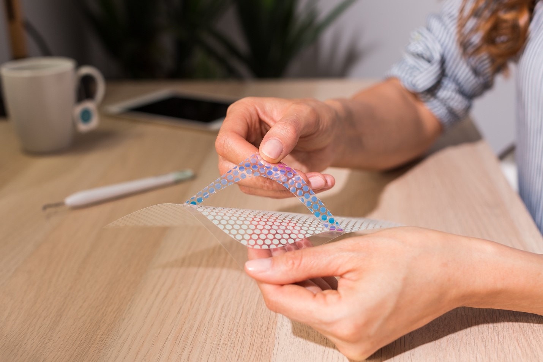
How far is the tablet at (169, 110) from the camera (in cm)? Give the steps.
Endpoints: (106, 106), (221, 124)
Real size ≈ 25.3 cm
Apparent size = √((221 - 106)² + (124 - 106)²) = 116 px
Focal length ≈ 440 px
Depth = focal length · real size / apparent size = 440 · 25.3 / 116 = 96.0 cm
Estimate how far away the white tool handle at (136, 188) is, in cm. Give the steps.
Endpoints: (64, 202), (193, 173)
Real size ≈ 18.5 cm
Apparent size = √((193 - 64)² + (202 - 173)²) = 132 px
Depth = focal length · real size / apparent size = 440 · 18.5 / 132 = 61.7 cm
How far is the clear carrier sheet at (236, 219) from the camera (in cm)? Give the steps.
Endpoints: (111, 225), (395, 225)
Real size ≈ 27.2 cm
Apparent size = 395 - 111 = 284 px
Depth = focal length · real size / apparent size = 440 · 27.2 / 284 = 42.1 cm
